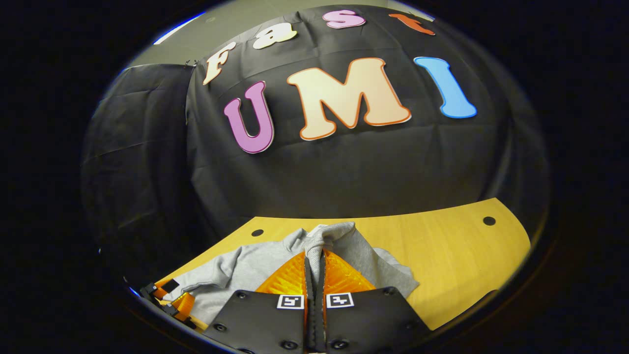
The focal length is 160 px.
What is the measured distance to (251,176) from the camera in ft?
2.239

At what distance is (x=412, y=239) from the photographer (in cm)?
36.2

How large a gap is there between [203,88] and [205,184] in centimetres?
71.7

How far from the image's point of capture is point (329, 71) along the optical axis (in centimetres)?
42.5

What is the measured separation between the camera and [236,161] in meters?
0.683

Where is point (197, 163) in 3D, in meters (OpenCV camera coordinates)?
(-0.758, -0.129, 0.799)

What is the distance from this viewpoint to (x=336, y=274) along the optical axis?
0.304ft

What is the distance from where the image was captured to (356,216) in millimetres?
577

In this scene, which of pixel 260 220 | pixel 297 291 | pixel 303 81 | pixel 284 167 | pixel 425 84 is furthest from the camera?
pixel 260 220

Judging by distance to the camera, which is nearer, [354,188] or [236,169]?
[354,188]

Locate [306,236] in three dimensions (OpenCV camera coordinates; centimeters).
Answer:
(-3.1, 22.0, 52.2)

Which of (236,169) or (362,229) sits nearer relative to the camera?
(362,229)

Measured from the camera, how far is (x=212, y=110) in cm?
63.8

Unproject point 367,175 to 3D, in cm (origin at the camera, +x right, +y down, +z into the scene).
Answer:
(17.5, -2.0, 50.5)

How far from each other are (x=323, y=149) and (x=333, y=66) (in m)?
0.361

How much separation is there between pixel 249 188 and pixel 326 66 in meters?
0.685

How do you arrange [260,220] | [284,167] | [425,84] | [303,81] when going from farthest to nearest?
1. [260,220]
2. [284,167]
3. [303,81]
4. [425,84]

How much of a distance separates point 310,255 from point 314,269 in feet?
0.063

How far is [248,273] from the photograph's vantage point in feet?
1.127

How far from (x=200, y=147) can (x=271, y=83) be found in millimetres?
626

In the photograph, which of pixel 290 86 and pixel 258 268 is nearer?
pixel 258 268

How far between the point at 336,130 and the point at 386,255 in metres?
0.447

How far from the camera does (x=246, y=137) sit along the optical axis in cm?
61.1
